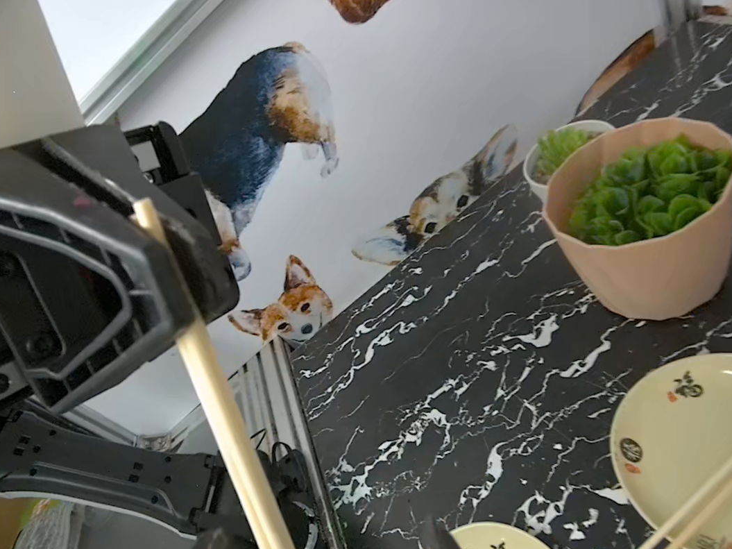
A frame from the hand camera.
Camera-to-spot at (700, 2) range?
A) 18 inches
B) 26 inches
B
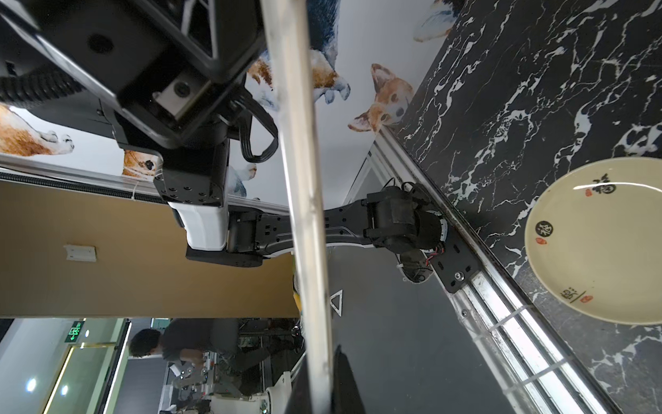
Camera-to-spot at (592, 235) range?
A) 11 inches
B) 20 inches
A
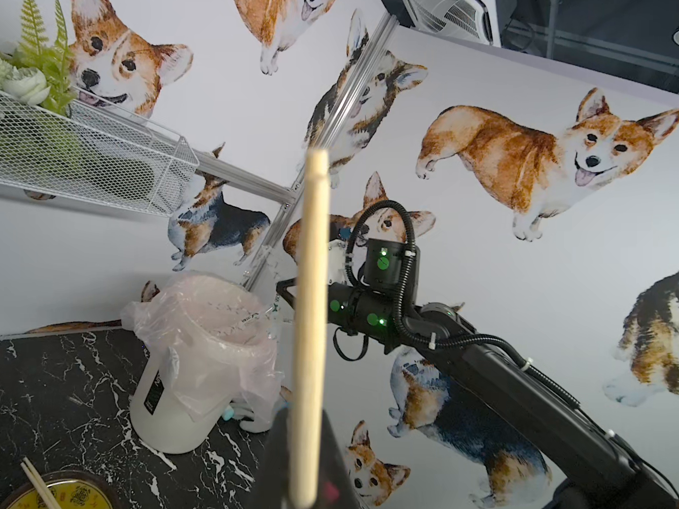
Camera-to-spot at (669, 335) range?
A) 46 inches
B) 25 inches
B
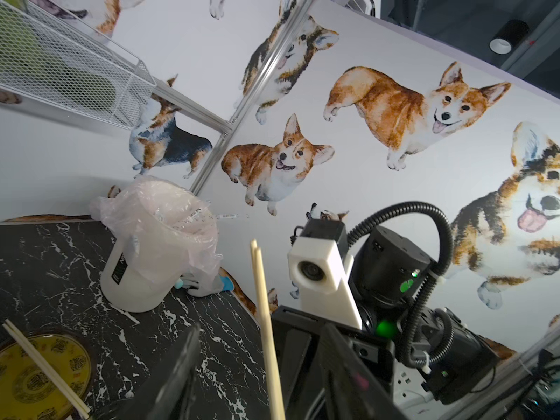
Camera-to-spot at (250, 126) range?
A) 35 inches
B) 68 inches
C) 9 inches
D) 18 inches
A
